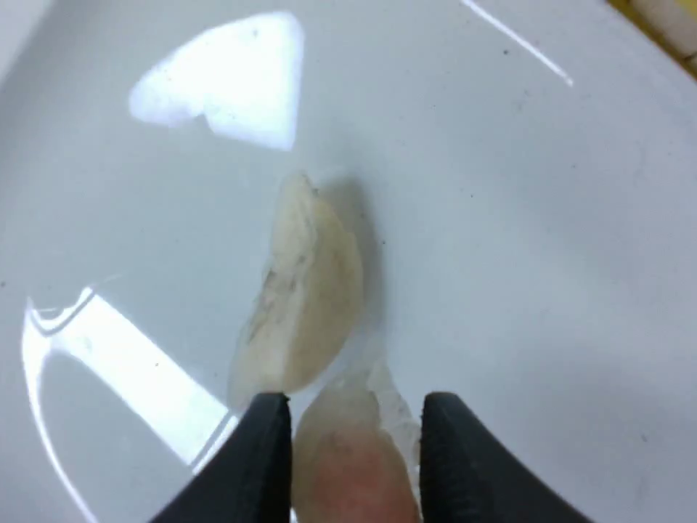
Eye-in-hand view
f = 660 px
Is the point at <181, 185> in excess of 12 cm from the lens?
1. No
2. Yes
2
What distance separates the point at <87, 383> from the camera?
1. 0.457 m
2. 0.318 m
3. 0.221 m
3
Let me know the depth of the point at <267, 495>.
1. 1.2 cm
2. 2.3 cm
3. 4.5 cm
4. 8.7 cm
4
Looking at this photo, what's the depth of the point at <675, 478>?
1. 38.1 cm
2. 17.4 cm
2
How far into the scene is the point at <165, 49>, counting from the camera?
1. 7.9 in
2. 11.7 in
1
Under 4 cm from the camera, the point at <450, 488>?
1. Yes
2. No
2
